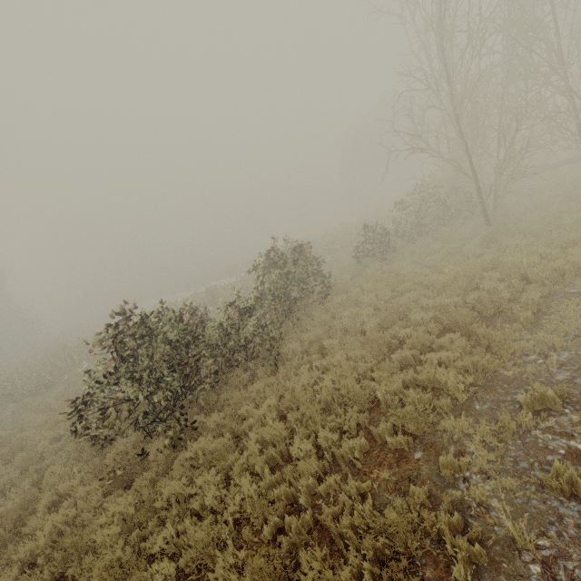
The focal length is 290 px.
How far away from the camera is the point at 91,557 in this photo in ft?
14.7

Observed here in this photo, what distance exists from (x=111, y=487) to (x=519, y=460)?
784cm

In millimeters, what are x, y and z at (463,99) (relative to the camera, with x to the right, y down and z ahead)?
(7297, -8063, 12258)

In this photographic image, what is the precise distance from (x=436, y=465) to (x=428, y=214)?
15649 mm

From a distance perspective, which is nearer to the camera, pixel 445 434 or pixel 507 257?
pixel 445 434

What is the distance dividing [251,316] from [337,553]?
649 cm

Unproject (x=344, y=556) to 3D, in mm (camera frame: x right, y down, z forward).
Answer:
(697, 3438, 3748)

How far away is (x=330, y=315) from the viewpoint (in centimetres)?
1109

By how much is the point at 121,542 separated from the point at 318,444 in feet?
11.3

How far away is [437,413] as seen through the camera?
5305 millimetres

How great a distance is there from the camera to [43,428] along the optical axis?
11.7 meters

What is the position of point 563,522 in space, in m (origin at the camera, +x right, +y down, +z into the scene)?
(3.05, 2.59, 3.25)

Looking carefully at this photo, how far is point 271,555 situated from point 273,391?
12.5 ft

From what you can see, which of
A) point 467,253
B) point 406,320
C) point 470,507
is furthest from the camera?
point 467,253

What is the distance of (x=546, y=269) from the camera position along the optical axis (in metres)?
7.71

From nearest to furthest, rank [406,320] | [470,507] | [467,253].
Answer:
[470,507]
[406,320]
[467,253]

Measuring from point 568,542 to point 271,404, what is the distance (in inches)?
199

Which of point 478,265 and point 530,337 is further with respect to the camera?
point 478,265

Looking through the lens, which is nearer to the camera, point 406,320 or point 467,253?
point 406,320
